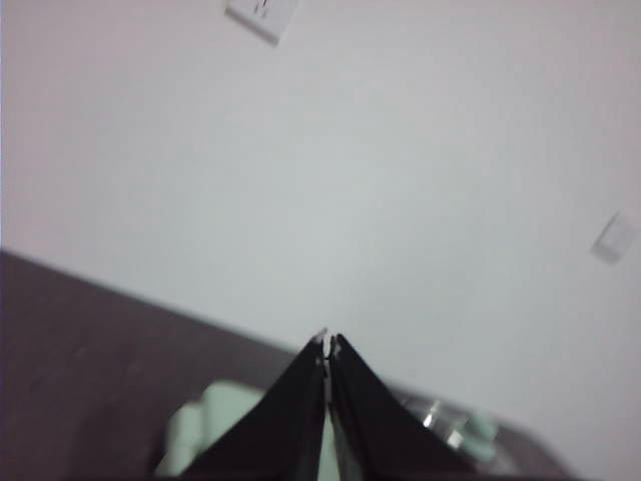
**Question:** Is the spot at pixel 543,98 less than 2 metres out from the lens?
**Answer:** Yes.

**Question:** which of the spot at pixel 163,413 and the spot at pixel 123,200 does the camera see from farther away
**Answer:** In this photo, of the spot at pixel 163,413 and the spot at pixel 123,200, the more distant one is the spot at pixel 123,200.

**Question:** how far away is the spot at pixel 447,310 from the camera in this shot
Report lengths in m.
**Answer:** The distance between the camera and the spot at pixel 447,310 comes out to 0.935 metres.

